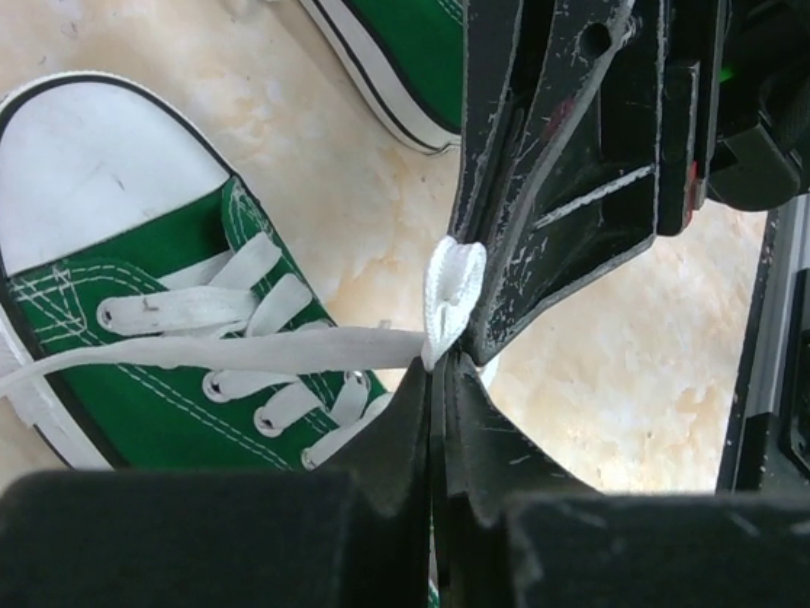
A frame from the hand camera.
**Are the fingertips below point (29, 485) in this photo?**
no

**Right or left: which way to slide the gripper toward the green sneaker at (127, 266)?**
left

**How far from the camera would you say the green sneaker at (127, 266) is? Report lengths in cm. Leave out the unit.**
17.3

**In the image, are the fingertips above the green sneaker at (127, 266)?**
no

